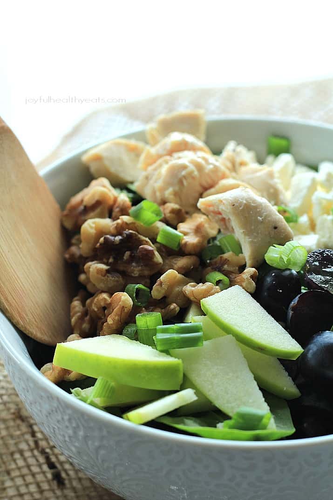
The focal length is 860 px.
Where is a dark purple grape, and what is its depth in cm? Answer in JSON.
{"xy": [278, 291], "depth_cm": 35.5}
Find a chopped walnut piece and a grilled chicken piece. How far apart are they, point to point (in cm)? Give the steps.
Chopped walnut piece: at (129, 254), depth ≈ 37.9 cm
Grilled chicken piece: at (247, 221), depth ≈ 37.2 cm
Difference across the image ≈ 5.3 cm
Depth difference = 37.9 - 37.2 = 0.7 cm
Distance = sqrt(difference across the image^2 + depth difference^2) = sqrt(5.3^2 + 0.7^2) = 5.3 cm
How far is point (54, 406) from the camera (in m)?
0.32
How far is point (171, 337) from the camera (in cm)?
32.1
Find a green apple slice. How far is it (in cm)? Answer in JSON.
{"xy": [121, 362], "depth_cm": 31.5}
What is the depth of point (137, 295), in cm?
36.9
